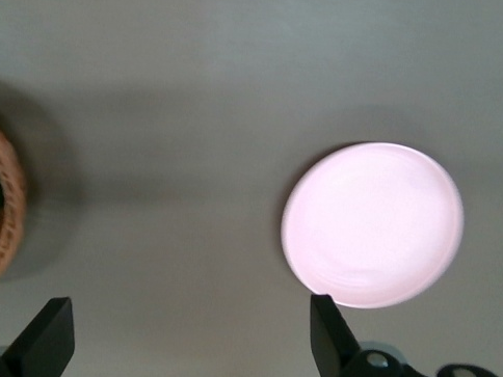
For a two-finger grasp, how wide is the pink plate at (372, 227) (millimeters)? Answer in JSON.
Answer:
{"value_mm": 201}
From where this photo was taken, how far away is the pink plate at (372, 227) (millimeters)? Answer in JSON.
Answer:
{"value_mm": 462}
